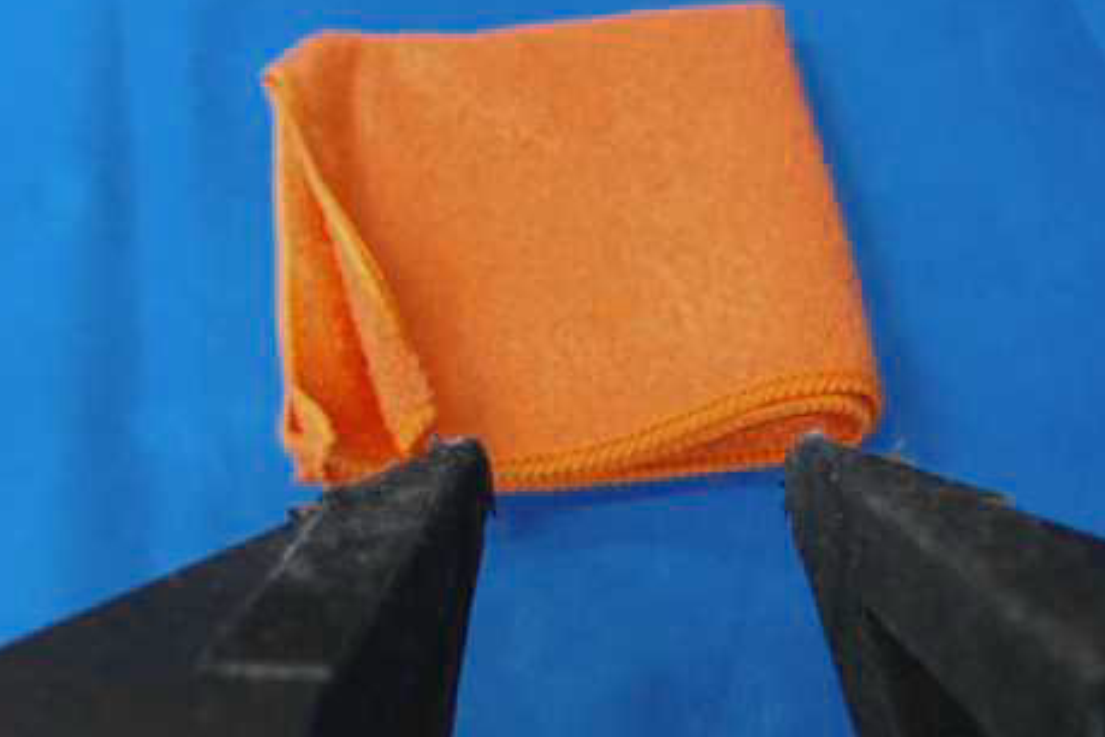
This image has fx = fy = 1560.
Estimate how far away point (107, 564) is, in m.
0.37
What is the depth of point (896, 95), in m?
0.44
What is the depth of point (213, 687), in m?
0.09
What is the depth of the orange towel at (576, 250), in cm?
39.0
